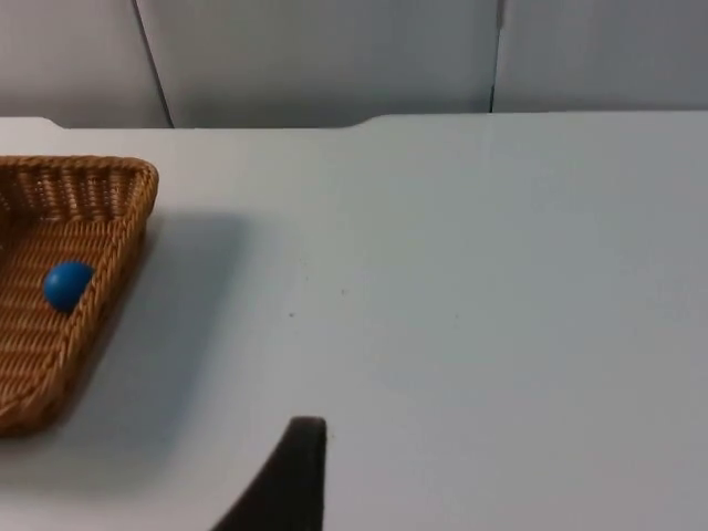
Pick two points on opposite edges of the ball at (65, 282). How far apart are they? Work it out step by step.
Real size ~ 4.5 cm
Opposite edges: (52, 307), (78, 261)
Size in the image = sqrt((78 - 52)**2 + (307 - 261)**2) = 53 px
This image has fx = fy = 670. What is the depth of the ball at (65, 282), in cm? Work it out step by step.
Depth = focal length * real size / size in the image = 670 * 4.5 / 53 = 56.9 cm
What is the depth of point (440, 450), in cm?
46.5
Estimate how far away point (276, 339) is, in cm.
54.8
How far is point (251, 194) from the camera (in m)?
0.702
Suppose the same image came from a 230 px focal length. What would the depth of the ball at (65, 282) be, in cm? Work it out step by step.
Depth = focal length * real size / size in the image = 230 * 4.5 / 53 = 19.5 cm
